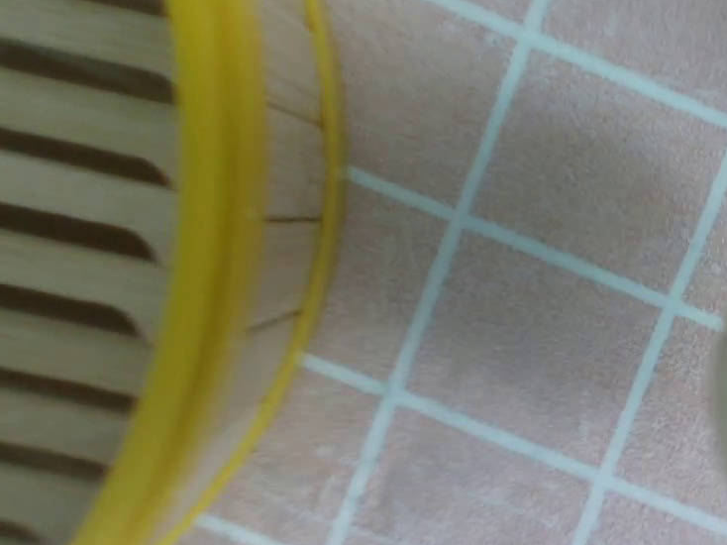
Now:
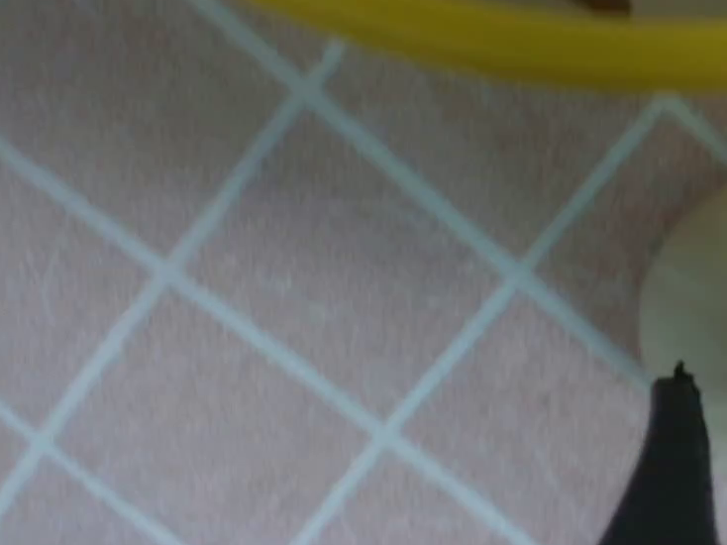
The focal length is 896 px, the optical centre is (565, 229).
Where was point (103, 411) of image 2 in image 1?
out of view
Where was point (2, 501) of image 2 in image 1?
out of view
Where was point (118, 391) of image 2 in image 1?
out of view
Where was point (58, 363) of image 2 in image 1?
out of view
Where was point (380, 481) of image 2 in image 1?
out of view
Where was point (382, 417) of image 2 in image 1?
out of view
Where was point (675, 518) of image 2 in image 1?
on the gripper
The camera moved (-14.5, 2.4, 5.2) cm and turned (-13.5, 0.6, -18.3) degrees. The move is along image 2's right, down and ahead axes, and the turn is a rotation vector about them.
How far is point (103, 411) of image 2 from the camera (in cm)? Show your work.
Match in image 1: out of view, so can't triangulate
Estimated depth ≈ 17.0 cm
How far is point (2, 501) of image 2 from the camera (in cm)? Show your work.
Match in image 1: out of view, so can't triangulate
Estimated depth ≈ 17.5 cm
